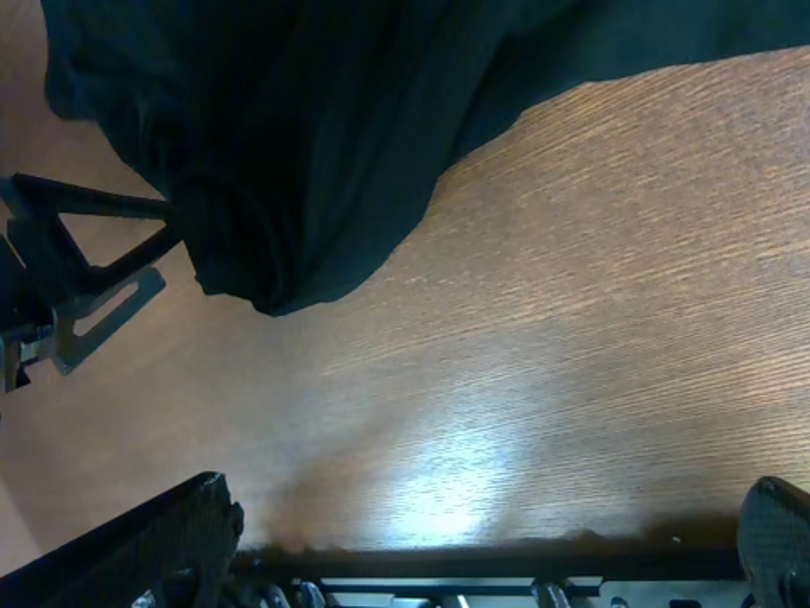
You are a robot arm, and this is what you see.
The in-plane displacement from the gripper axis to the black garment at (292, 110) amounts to 113 millimeters to the left and 41 millimeters up.
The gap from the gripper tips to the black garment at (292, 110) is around 284 millimeters.
